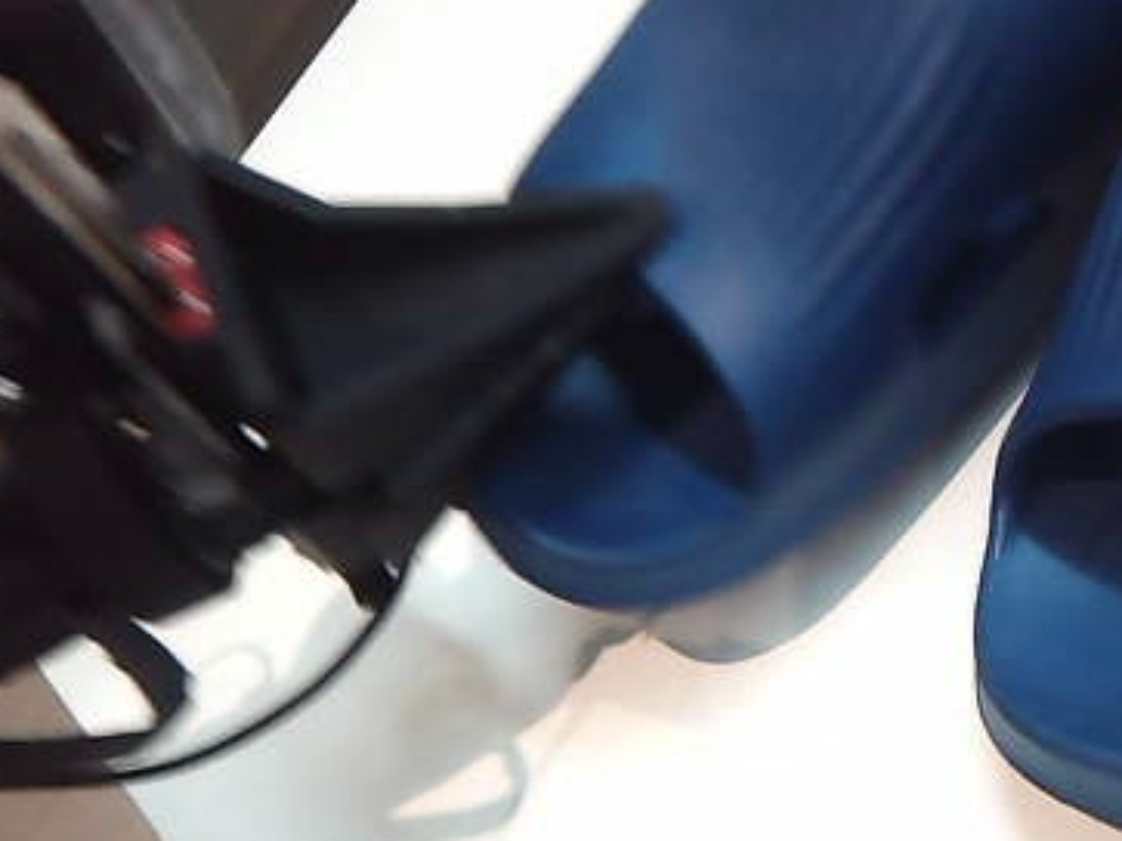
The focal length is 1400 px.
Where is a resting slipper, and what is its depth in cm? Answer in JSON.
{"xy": [891, 35], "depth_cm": 25.0}
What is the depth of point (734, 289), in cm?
25.9
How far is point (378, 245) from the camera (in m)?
0.248
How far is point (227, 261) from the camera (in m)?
0.232
